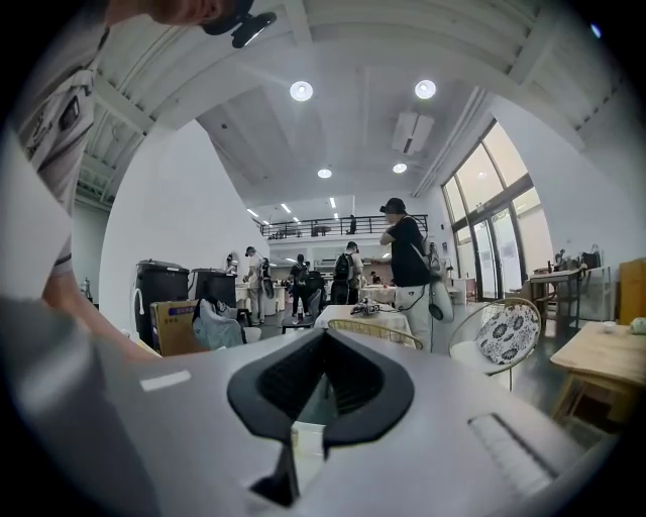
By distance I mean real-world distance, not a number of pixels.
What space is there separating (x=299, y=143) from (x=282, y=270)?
5105 mm

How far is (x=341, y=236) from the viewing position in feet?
19.933

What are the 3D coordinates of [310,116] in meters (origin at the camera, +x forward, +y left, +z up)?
(3.865, 0.542, 4.406)

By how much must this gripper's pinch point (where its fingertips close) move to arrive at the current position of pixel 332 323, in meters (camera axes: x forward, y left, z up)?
(0.715, -0.037, -0.342)

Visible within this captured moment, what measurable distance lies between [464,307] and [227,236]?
6.096m

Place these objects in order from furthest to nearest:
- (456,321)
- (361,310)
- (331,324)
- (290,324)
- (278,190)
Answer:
(278,190) > (456,321) > (290,324) > (361,310) > (331,324)

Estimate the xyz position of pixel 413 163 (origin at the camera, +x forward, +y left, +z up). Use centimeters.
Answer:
(492.8, -333.8, 354.7)

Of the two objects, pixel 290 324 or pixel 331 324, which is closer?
pixel 331 324

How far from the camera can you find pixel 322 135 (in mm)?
4551

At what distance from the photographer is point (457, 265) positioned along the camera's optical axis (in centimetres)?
423.6

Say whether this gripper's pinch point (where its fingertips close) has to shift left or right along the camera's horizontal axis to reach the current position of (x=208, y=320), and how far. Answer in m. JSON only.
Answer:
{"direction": "left", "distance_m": 0.888}

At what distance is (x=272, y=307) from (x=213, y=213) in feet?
9.036

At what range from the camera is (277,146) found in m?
5.027

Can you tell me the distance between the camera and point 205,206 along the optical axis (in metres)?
2.272

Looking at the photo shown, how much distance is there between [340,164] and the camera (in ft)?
18.732

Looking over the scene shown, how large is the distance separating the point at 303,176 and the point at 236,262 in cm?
505.5

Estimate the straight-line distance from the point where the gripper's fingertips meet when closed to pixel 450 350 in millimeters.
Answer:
1041

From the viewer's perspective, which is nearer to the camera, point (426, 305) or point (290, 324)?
point (426, 305)

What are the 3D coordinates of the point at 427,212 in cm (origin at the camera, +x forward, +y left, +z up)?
(566.0, -424.6, 177.4)

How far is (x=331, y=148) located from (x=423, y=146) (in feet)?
10.990

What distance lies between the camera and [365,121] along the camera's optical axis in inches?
150.69

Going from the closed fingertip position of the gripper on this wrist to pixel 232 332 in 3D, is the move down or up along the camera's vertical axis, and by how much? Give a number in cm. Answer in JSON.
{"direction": "down", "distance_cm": 51.8}

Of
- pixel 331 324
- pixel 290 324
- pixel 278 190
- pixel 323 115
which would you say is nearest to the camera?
pixel 331 324

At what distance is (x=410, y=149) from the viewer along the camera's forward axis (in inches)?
160.67

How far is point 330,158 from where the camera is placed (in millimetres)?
5477

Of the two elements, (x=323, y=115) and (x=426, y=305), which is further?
(x=323, y=115)

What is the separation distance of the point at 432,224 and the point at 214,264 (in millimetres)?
7111
